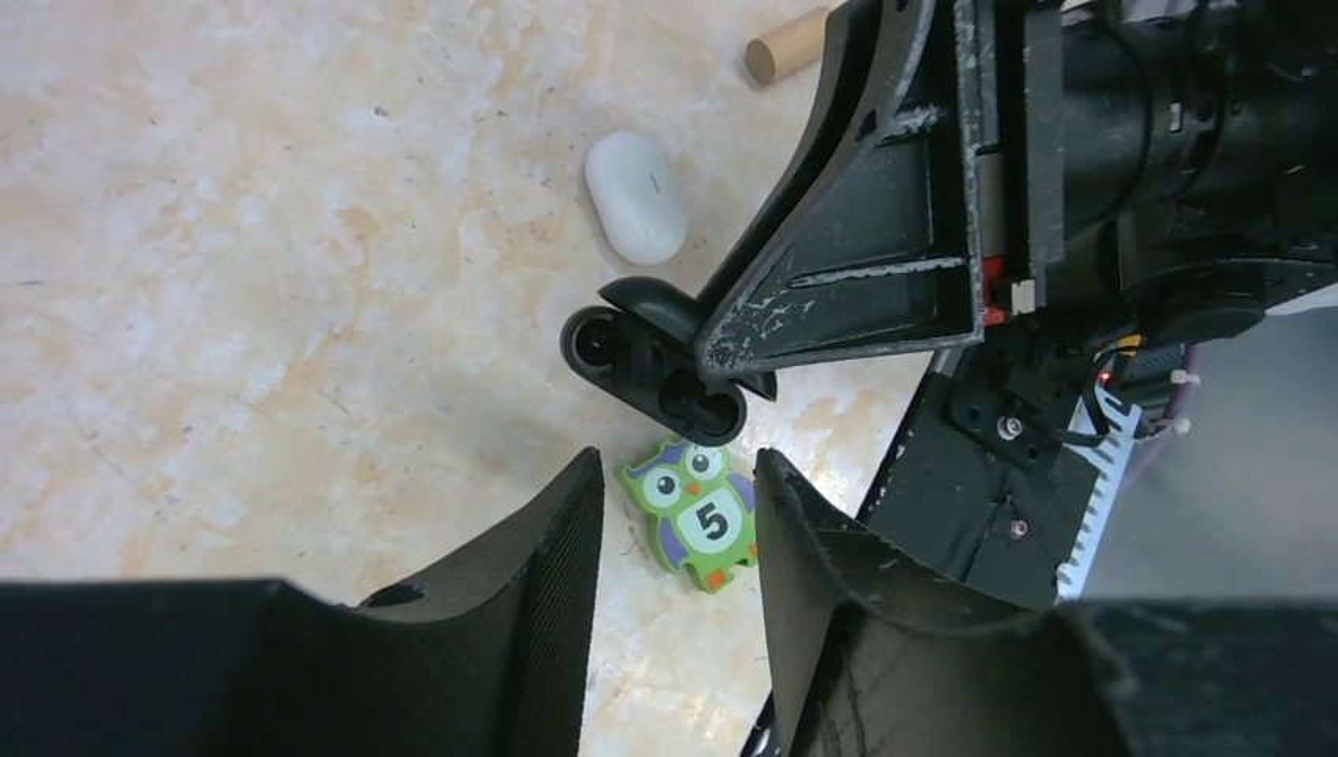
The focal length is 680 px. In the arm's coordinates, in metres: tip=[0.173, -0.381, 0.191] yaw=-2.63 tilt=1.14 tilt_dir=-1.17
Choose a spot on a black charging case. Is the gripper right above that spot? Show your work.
Black charging case: at (655, 371)
Where the gripper would land: (589, 512)
Error right in the picture ≈ 0.006 m
Error up in the picture ≈ 0.038 m
Picture right, in the arm's axes = (cos(yaw), sin(yaw)) = (cos(-2.63), sin(-2.63)) = (-0.872, -0.490)
Picture up, in the arm's axes = (-sin(yaw), cos(yaw)) = (0.490, -0.872)
Move = error right × picture right + error up × picture up = 0.006 × (-0.872, -0.490) + 0.038 × (0.490, -0.872) = (0.013, -0.036) m
New position = tip + move = (0.173, -0.381) + (0.013, -0.036) = (0.186, -0.417) m
Distance to move = √(0.013² + (-0.036)²) = 0.038 m
Lined up (within 0.02 m)? 0.038 ≥ 0.02, so no
